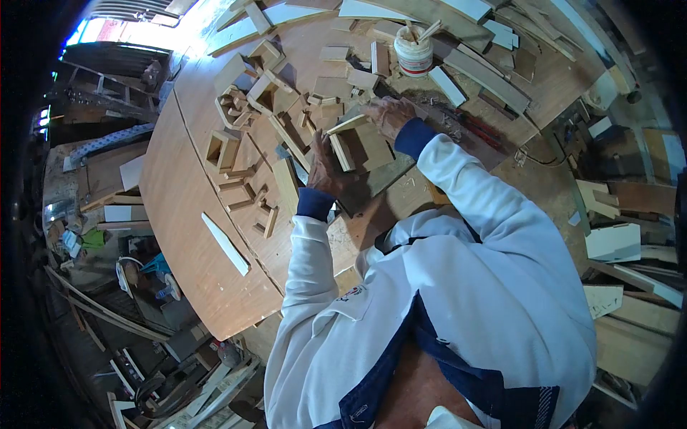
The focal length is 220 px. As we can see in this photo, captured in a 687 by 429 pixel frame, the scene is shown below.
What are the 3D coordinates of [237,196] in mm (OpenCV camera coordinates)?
(-381, -82, 638)

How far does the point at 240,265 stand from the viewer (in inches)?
27.82

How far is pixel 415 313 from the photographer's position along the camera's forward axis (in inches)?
7.55

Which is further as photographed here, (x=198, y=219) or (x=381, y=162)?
(x=198, y=219)

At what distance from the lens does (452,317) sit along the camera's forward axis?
0.558 ft

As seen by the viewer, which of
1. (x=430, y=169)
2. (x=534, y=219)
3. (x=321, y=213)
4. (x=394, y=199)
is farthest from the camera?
(x=394, y=199)

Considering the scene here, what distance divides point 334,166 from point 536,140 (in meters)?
1.27

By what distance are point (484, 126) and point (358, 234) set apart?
40.4cm

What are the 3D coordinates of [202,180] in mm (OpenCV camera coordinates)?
(-602, -163, 702)

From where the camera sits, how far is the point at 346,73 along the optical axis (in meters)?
0.46

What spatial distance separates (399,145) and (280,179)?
1.113ft

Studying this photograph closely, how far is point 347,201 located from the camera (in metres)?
0.50

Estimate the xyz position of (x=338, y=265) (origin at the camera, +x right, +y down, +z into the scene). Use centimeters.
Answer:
(-4.7, 11.8, 59.0)

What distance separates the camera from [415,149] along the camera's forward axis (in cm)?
33.3

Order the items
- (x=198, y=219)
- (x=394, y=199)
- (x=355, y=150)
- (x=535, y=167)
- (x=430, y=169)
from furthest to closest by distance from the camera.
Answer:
(x=535, y=167) → (x=198, y=219) → (x=394, y=199) → (x=355, y=150) → (x=430, y=169)

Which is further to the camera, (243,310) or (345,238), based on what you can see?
(243,310)

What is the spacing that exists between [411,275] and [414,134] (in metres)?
0.22

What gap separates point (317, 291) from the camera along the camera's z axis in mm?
383

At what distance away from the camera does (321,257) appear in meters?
0.41

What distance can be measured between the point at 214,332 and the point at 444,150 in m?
1.35

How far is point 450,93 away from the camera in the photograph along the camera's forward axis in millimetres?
395

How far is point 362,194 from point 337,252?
0.18m

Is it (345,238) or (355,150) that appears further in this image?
(345,238)
